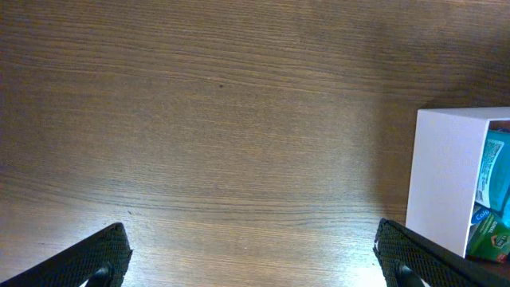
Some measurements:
Is the green soap bar or the blue bottle nearer my end effector? blue bottle
